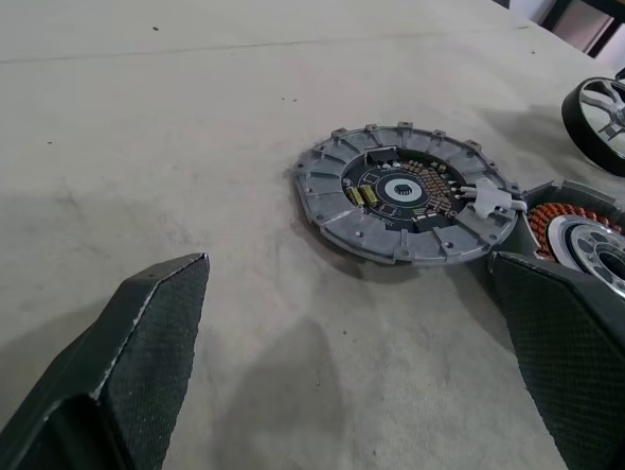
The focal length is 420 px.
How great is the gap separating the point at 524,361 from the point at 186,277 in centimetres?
7.6

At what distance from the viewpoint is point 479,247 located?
0.129 metres

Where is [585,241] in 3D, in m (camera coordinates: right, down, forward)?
(0.100, 0.002, 0.150)

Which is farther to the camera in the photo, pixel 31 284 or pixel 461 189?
pixel 461 189

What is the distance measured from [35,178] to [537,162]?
0.238 meters

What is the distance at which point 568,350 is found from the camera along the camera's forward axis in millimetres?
71

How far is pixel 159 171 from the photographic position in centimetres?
14.3

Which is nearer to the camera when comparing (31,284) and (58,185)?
(31,284)

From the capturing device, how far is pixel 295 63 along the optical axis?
228mm

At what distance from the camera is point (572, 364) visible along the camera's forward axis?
0.070 meters

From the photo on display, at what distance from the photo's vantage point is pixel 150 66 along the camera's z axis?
0.185m

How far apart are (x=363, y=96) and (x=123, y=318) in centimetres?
19.1

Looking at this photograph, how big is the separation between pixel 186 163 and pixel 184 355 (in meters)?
0.078

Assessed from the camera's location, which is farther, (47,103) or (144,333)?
(47,103)

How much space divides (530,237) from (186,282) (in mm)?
107

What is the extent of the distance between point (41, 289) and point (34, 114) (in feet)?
0.247

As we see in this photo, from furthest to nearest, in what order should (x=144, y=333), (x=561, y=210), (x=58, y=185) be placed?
(x=561, y=210) > (x=58, y=185) > (x=144, y=333)

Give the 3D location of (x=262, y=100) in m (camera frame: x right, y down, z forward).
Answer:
(-0.023, -0.062, 0.192)

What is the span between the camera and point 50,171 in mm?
130

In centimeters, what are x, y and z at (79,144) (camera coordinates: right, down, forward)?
(-8.0, -3.1, 14.1)

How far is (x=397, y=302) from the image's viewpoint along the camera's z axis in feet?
0.437

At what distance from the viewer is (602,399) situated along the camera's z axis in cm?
6.3

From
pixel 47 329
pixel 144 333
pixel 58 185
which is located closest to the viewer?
pixel 144 333
